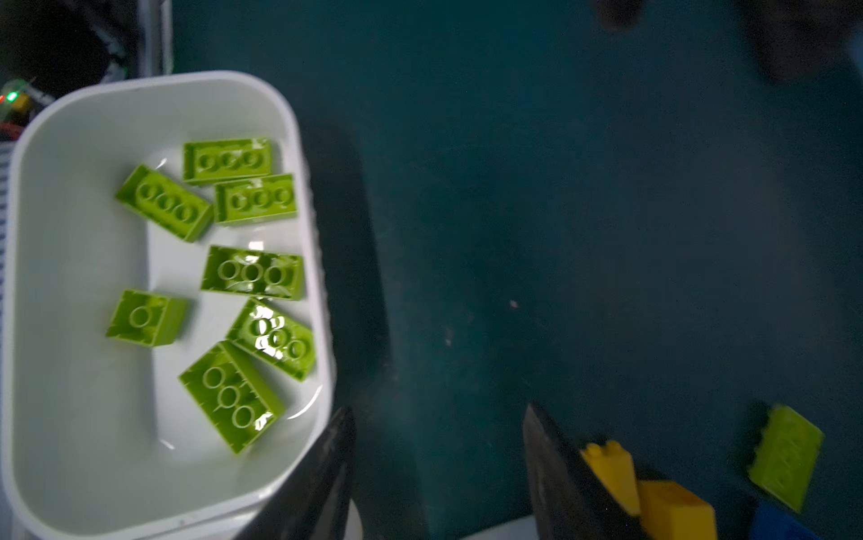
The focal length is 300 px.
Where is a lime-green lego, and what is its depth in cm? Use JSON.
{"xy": [238, 402], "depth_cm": 20.3}
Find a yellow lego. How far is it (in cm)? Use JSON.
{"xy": [678, 516], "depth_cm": 21.0}
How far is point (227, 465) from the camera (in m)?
0.198
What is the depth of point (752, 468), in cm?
24.7
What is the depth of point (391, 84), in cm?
28.1
